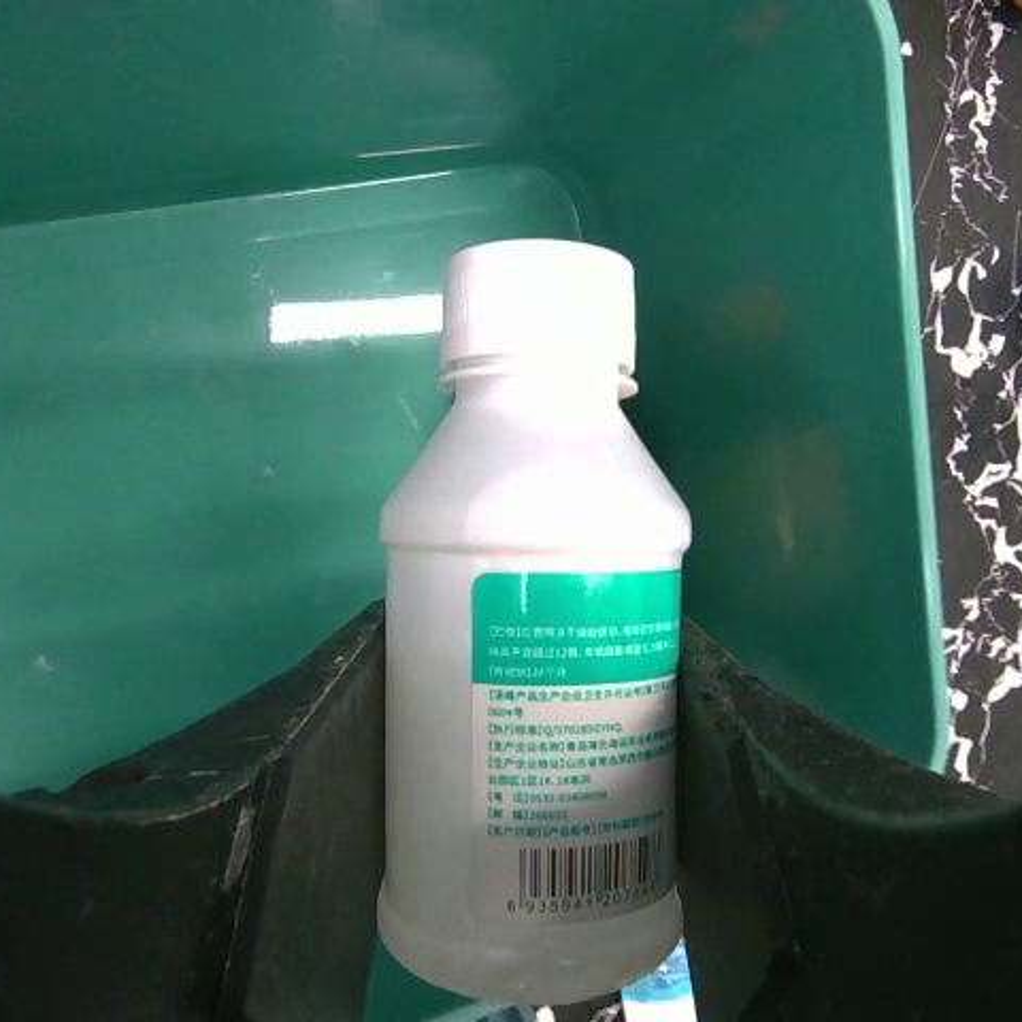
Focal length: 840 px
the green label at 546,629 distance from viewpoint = 10 cm
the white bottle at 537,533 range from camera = 10 cm
